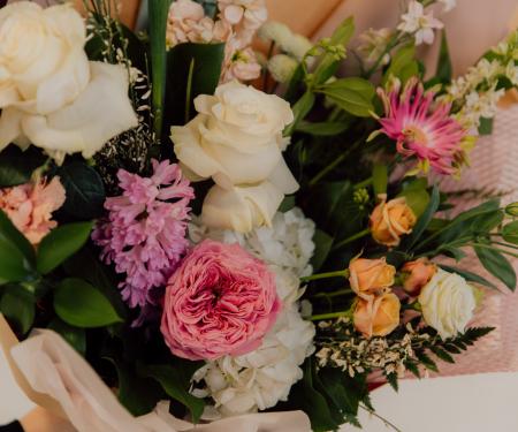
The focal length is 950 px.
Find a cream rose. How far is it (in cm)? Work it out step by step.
Pixel: (237, 154)
Opposite edges: (230, 82), (245, 232)
Span in the image = √((245 − 230)² + (232 − 82)²) = 151 px
Physical span ≈ 10.2 cm
Depth = focal length × physical span / span in the image = 950 × 10.2 / 151 = 64.2 cm
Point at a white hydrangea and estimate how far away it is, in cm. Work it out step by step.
Pixel: (286, 333)
Opposite edges: (246, 411), (288, 211)
Span in the image = √((288 − 246)² + (411 − 211)²) = 204 px
Physical span ≈ 15.3 cm
Depth = focal length × physical span / span in the image = 950 × 15.3 / 204 = 71.2 cm
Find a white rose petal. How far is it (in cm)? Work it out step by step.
Pixel: (241, 206)
Opposite edges: (202, 213), (281, 201)
Span in the image = √((281 − 202)² + (213 − 201)²) = 80 px
Physical span ≈ 5.6 cm
Depth = focal length × physical span / span in the image = 950 × 5.6 / 80 = 66.5 cm
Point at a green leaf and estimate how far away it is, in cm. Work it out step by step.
Pixel: (197, 73)
Opposite edges: (169, 121), (207, 44)
Span in the image = √((207 − 169)² + (121 − 44)²) = 86 px
Physical span ≈ 6.3 cm
Depth = focal length × physical span / span in the image = 950 × 6.3 / 86 = 69.6 cm
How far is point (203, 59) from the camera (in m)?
0.694
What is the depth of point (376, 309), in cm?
67.4
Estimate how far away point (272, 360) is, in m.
0.705
